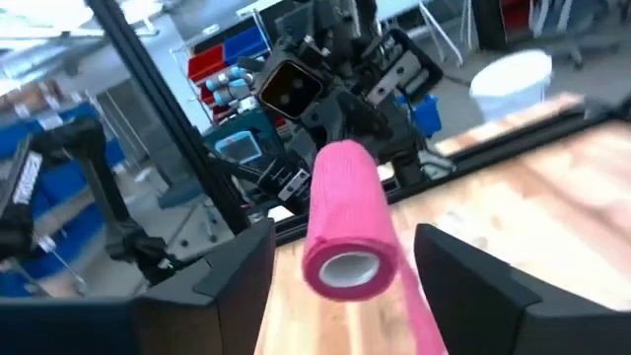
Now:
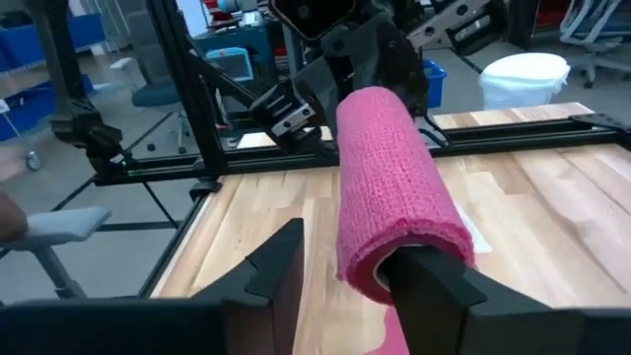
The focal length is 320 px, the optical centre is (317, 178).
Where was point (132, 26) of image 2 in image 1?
[146, 140]
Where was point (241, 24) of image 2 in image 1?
[239, 110]
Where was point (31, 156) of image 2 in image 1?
[79, 282]
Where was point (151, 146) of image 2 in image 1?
[184, 242]
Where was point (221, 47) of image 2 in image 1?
[227, 136]
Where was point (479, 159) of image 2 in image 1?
[489, 171]
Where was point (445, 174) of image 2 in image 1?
[463, 194]
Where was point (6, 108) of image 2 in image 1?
[54, 246]
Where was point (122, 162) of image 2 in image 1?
[170, 266]
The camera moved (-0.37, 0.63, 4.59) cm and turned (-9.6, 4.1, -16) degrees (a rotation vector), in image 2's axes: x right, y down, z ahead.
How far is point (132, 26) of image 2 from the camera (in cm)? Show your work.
Same point in image 1: (146, 140)
Lens distortion: small
Without the rotation = (146, 140) rotated by (9.6, -4.1, 16) degrees = (133, 28)
Parallax in y = 28 - 26 = 2 px, too small to triangulate
Depth: about 261.0 cm
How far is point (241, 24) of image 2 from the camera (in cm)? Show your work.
Same point in image 1: (239, 110)
Lens distortion: small
Without the rotation = (239, 110) rotated by (9.6, -4.1, 16) degrees = (241, 26)
Parallax in y = 26 - 24 = 2 px, too small to triangulate
Depth: about 218.3 cm
